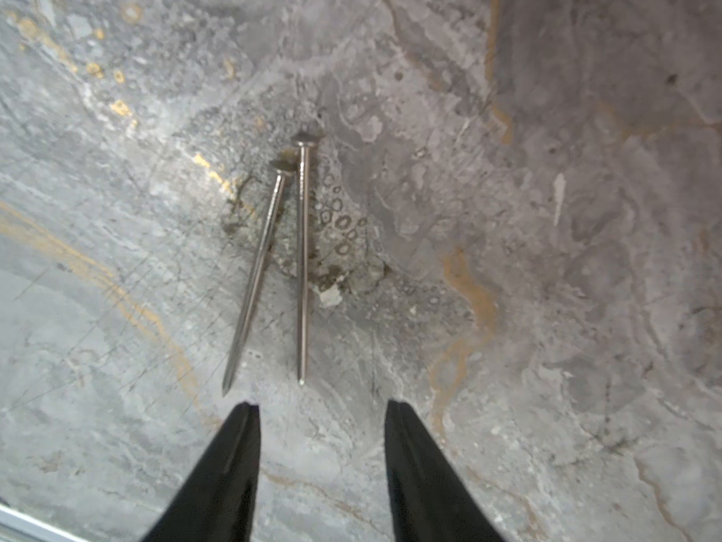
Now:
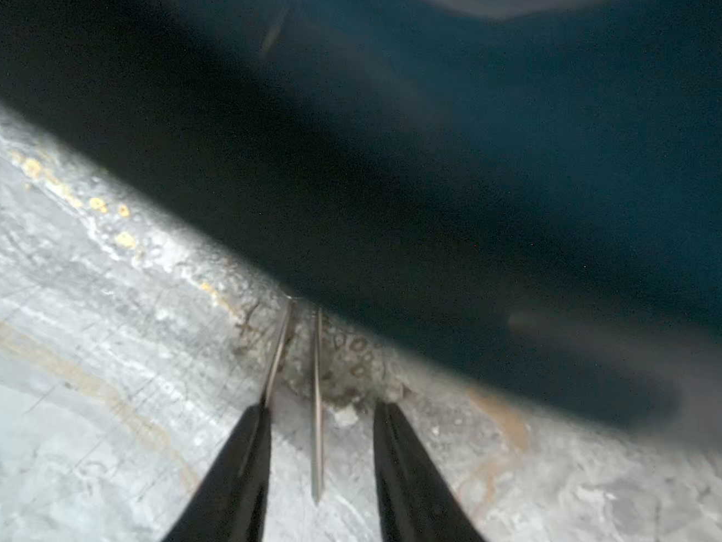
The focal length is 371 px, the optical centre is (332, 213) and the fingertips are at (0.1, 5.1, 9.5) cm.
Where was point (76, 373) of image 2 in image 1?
[70, 253]
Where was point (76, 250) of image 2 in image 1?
[71, 118]
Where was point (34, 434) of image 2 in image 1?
[26, 320]
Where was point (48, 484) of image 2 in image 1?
[39, 375]
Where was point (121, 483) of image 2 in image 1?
[113, 372]
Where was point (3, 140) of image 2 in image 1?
out of view
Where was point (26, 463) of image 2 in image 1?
[17, 353]
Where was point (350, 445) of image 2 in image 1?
[334, 326]
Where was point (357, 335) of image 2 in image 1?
[342, 212]
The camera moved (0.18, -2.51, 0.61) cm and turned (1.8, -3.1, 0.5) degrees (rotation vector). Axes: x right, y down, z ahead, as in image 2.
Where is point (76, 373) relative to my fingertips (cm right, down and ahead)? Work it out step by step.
Match in image 1: (70, 253)
Lens distortion: small
With the camera's turn undone = (70, 253) rotated by (-1.8, 3.1, -0.5) degrees = (98, 265)
Disparity in y = 265 − 373 = -108 px
Pixels from centre = 265 − 213 = 52 px
Depth = (focal length × move down − pixels from centre × move ahead) / disparity = (371 × (-2.51) − 52 × 0.61) / (-108) = (-931.21 − 31.72) / (-108) = -962.93 / (-108) = 8.9 cm
Right of the camera ≈ -6.1 cm
Down from the camera ≈ 3.6 cm
From the fingertips = (right, down, depth) − fingertips = (-6.1, 3.6, 8.9) − (0.1, 5.1, 9.5) = (-6.2, -1.5, -0.6) cm
Would the fingertips close on that exact spot? no
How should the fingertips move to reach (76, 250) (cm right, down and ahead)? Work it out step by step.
Match in image 1: (71, 118)
Lens distortion: small
With the camera's turn undone = (71, 118) rotated by (-1.8, 3.1, -0.5) degrees = (101, 136)
Disparity in y = 136 − 250 = -114 px
Pixels from centre = 136 − 213 = -77 px
Depth = (focal length × move down − pixels from centre × move ahead) / disparity = (371 × (-2.51) − (-77) × 0.61) / (-114) = (-931.21 − (-46.97)) / (-114) = -884.24 / (-114) = 7.8 cm
Right of the camera = (x − centre x) × depth / focal length = (76 − 332) × 7.8 / 371 = -5.4 cm
Down from the camera = (y − centre y) × depth / focal length = (250 − 213) × 7.8 / 371 = 0.8 cm
From the fingertips = (right, down, depth) − fingertips = (-5.4, 0.8, 7.8) − (0.1, 5.1, 9.5) = (-5.5, -4.3, -1.7) cm
Would the fingertips close on that exact spot? no
